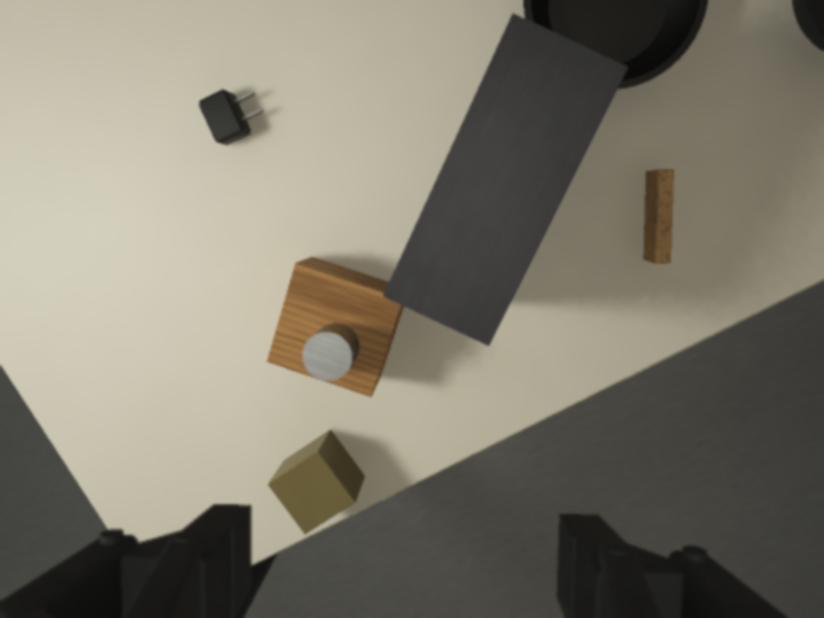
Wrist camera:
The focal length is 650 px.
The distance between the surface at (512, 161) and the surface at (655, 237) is 6.2 inches.
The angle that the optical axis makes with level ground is 79 deg.
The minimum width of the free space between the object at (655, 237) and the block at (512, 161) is 2.4 inches.
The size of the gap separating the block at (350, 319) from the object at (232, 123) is 3.8 inches.
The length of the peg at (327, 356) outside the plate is 1.2 inches.
